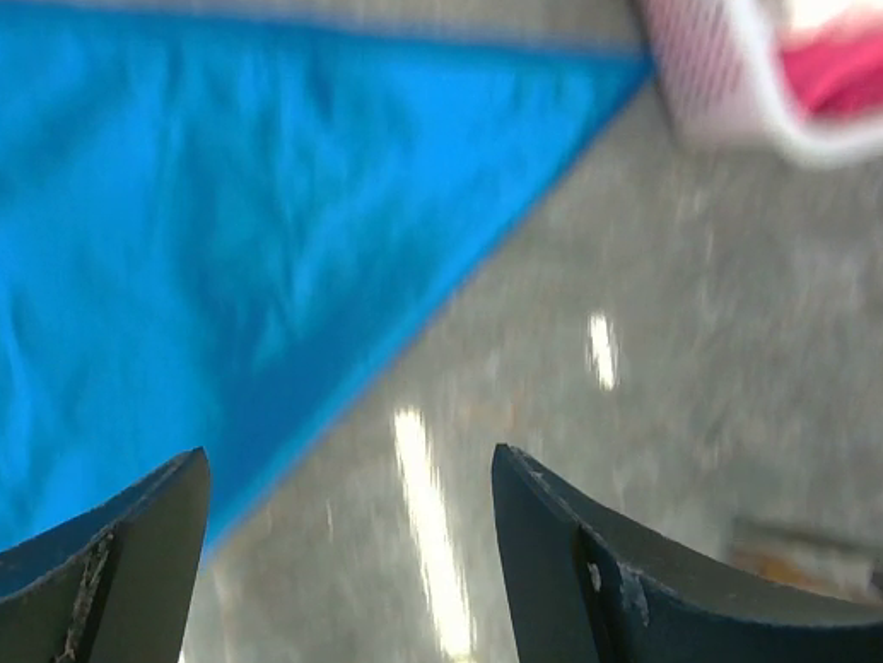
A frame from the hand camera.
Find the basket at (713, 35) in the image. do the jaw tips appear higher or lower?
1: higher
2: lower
2
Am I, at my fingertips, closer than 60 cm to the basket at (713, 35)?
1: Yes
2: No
1
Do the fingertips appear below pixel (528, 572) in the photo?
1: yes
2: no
2
